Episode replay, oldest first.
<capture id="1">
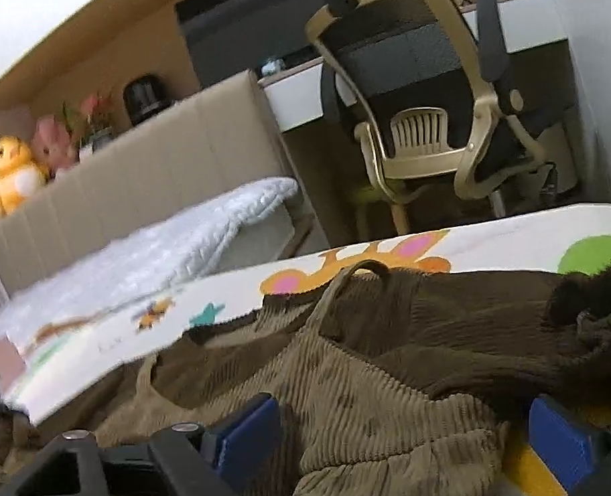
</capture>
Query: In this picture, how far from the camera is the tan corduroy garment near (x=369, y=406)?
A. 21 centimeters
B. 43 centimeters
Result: A
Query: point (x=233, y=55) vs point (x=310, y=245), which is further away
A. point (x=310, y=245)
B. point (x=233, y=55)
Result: B
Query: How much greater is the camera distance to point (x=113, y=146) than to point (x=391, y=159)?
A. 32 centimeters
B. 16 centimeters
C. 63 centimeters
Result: A
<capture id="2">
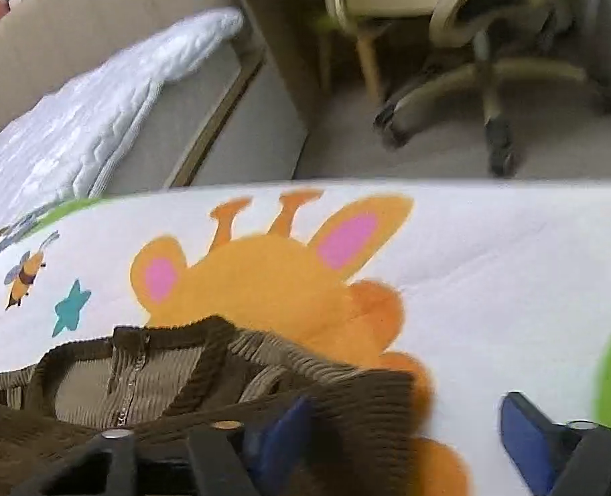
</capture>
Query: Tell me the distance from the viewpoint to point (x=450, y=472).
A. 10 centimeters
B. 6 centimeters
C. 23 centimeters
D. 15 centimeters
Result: D
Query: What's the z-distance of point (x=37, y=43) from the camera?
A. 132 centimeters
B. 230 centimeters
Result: A
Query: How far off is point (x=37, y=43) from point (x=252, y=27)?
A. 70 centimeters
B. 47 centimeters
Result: A
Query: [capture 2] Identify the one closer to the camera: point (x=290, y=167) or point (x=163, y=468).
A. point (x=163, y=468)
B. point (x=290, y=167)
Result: A
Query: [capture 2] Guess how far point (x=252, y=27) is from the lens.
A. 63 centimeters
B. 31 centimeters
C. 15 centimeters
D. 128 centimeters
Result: D
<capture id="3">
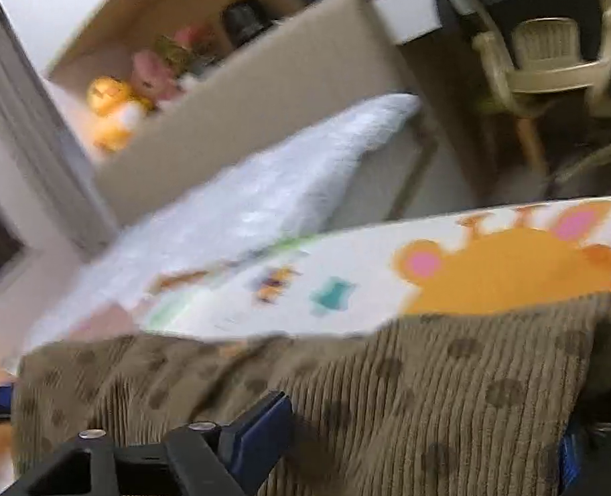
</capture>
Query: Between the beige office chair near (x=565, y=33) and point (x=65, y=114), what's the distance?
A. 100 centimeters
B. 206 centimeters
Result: B
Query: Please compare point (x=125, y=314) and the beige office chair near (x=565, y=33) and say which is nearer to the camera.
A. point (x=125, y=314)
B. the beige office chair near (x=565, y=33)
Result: A
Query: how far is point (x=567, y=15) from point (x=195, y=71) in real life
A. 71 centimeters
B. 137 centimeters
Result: B
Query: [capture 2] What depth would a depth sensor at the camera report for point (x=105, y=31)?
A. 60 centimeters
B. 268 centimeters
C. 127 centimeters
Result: C
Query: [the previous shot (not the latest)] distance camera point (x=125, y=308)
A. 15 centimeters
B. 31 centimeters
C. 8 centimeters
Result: B
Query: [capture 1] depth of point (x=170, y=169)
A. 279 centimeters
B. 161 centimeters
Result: B
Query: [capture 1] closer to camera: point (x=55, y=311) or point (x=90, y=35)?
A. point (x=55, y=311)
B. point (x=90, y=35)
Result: A
